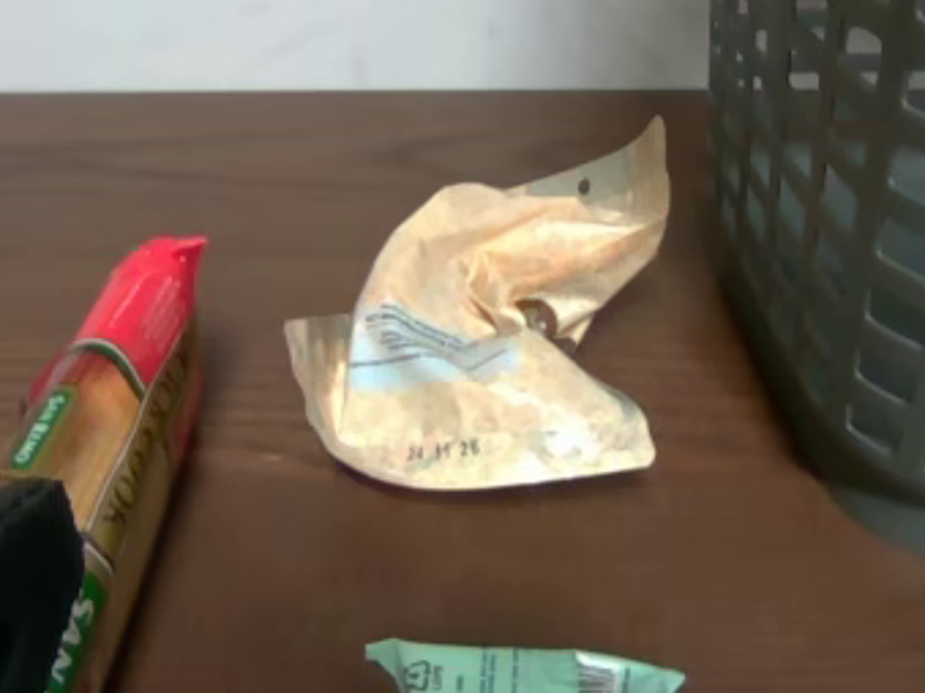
sideways move needed to align with the beige packet at (454, 405)? Answer in centimeters. Answer in JSON. Use signs: + is left. Answer: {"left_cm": 1.3}
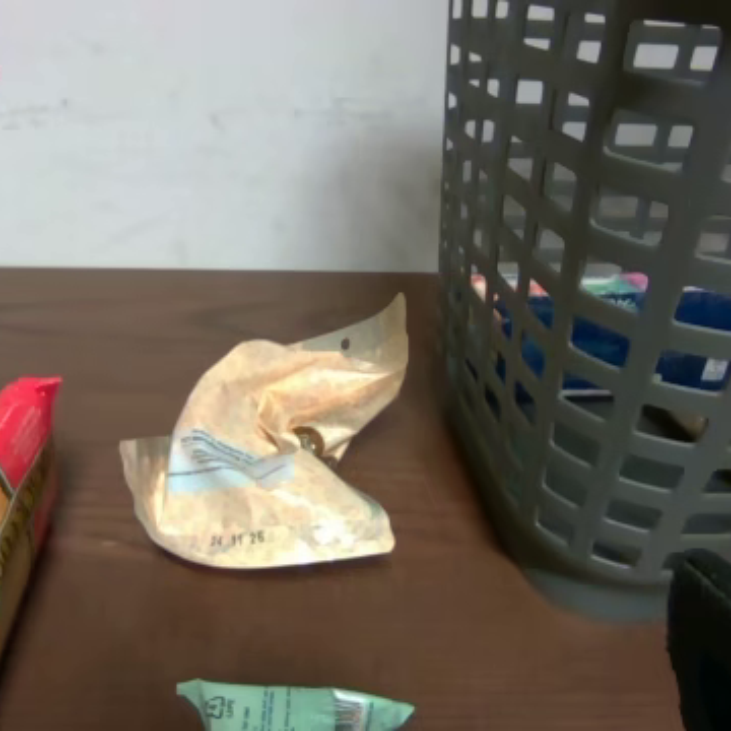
sideways move needed to align with the beige packet at (246, 506)? Answer in centimeters. Answer in JSON. Count left as positive. Answer: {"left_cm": 2.3}
